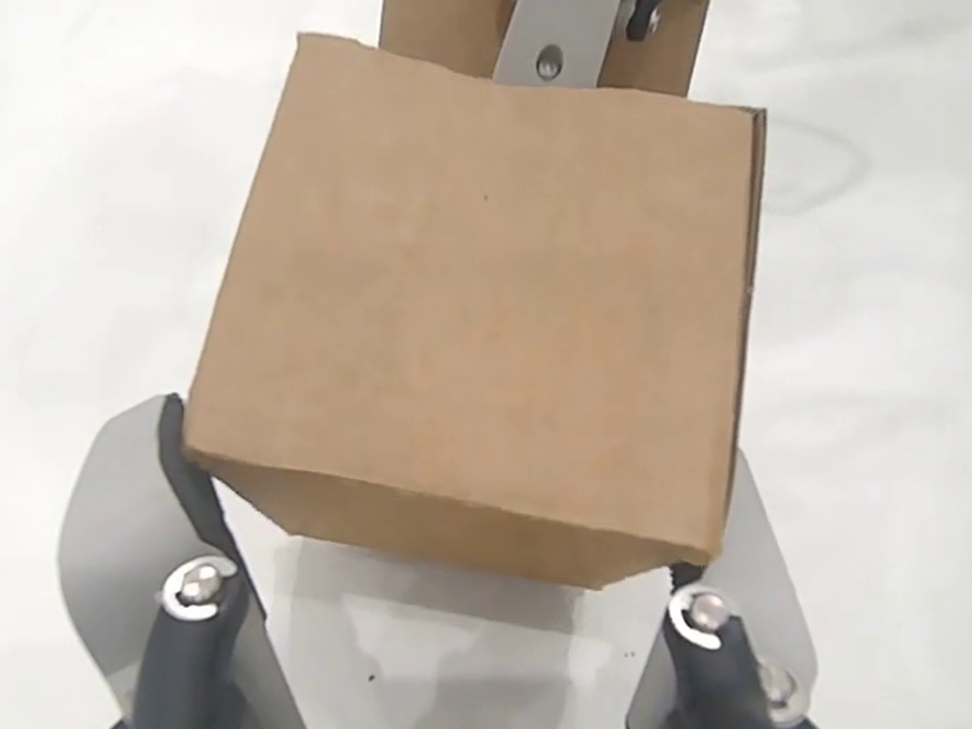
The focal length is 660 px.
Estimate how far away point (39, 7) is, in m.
0.30
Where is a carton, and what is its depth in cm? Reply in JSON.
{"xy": [475, 332], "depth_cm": 9.9}
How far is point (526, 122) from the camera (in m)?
0.11
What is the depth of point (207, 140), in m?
0.26
